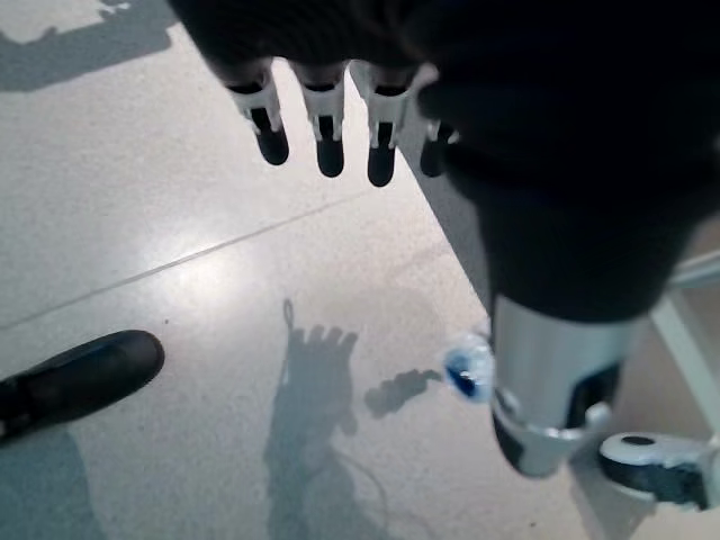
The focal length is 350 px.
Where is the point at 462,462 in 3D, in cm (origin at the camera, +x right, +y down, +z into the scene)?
(13.1, 23.7, 47.8)

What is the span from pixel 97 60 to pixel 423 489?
72.3 centimetres

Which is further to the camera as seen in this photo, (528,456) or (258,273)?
(258,273)

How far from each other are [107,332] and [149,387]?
0.262 ft

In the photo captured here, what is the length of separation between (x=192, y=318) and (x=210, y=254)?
8.4cm

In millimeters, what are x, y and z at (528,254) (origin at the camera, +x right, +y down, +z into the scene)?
(33, -7, 72)

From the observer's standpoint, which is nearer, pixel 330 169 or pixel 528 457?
pixel 528 457

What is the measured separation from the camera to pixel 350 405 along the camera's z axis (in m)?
0.454

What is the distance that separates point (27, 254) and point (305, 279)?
31.4cm

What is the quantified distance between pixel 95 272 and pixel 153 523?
28.5 cm

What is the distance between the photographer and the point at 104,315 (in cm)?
40.7

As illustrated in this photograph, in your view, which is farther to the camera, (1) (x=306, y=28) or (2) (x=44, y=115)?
(2) (x=44, y=115)

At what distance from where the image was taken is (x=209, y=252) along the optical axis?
0.452 m

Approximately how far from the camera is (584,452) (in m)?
0.548

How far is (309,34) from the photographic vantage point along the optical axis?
0.256ft

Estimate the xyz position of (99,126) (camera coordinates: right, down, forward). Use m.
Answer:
(-0.346, -0.210, 0.458)

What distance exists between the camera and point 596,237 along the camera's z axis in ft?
0.212

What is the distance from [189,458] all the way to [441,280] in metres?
0.391

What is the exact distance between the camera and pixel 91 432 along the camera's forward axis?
1.205ft

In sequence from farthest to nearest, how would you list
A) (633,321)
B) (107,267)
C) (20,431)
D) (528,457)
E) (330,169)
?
(107,267), (20,431), (330,169), (528,457), (633,321)

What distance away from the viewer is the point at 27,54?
45.6cm

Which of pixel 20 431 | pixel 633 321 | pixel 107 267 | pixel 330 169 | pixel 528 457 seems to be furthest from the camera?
pixel 107 267

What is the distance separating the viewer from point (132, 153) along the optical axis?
0.460 m
